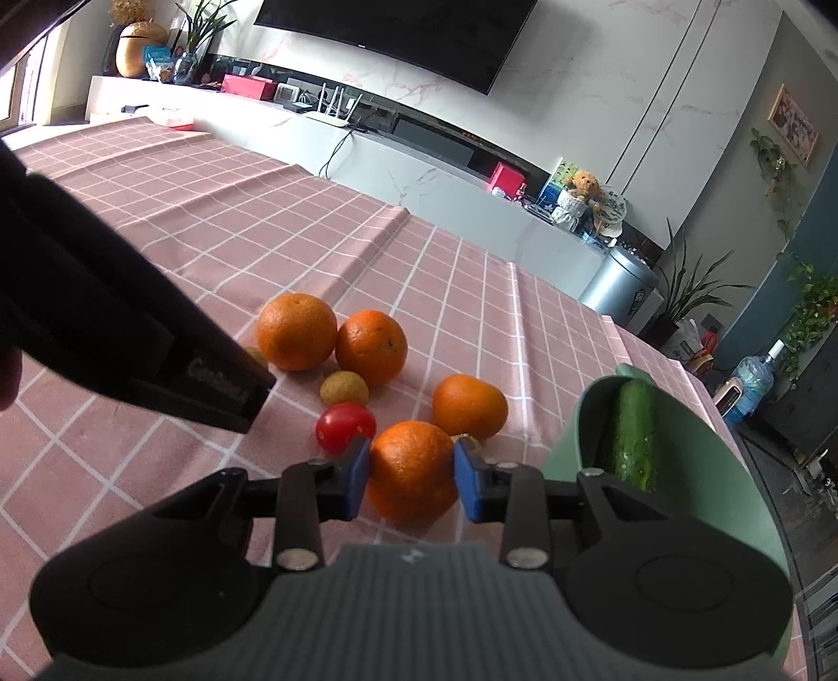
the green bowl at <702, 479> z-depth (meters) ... 0.21
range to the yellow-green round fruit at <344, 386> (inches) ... 8
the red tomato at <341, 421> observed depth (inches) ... 7
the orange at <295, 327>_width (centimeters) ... 4
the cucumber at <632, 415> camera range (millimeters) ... 180
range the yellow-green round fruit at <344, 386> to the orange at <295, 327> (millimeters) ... 40
